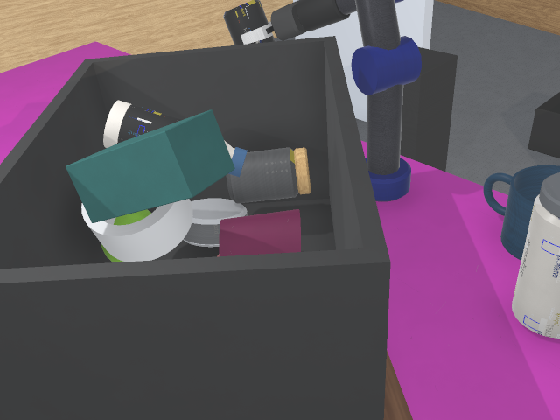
Q: Now find how far the jar at (271, 176) is from the point at (382, 248).
A: 33.8cm
Q: For this image, is the box at (152, 168) less than 100cm away from the camera? (yes/no)
A: yes
Q: What's the camera depth reading for the jar at (271, 176)?
A: 65.5cm
Q: Is the point at (161, 96) further away from the camera than the point at (76, 391)? (yes/no)
A: yes
Q: If I'm looking through this camera, how far away is the point at (474, 271)?
A: 62.8cm
Q: The point at (510, 262) farther than the point at (120, 394) by?
A: 24.4cm
Q: please estimate depth for the point at (505, 408)
A: 48.8cm
Q: I need the actual distance from the box at (152, 168) to the point at (76, 391), not the on-screen one.
A: 17.9cm
